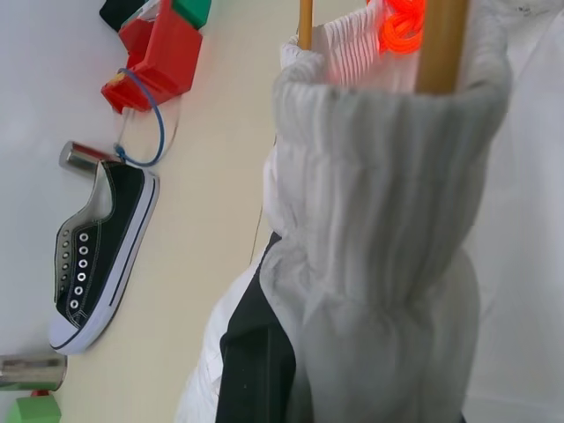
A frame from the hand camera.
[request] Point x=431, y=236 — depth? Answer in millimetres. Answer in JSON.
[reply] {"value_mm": 87}
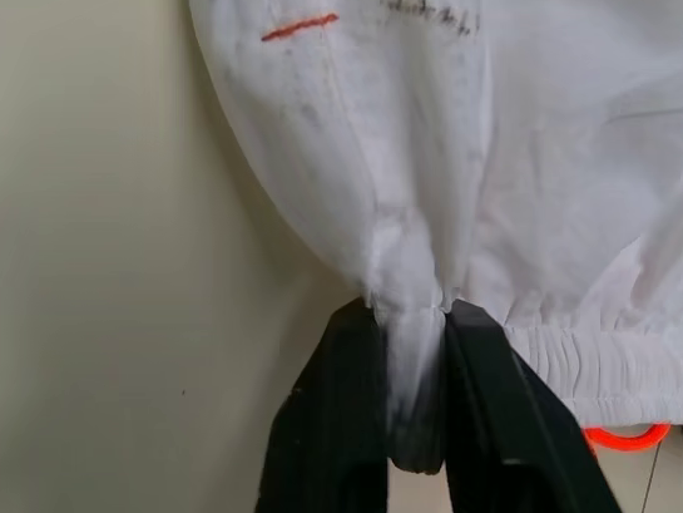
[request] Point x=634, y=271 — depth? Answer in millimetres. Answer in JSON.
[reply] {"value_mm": 118}
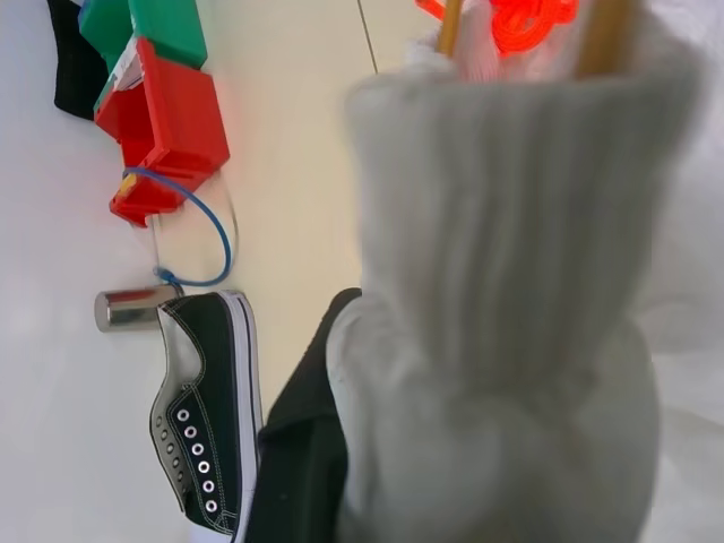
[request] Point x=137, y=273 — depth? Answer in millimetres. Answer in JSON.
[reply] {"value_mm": 553}
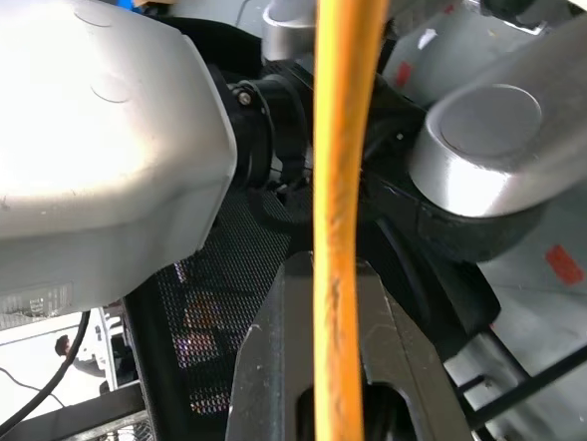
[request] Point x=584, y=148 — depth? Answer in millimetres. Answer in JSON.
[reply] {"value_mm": 208}
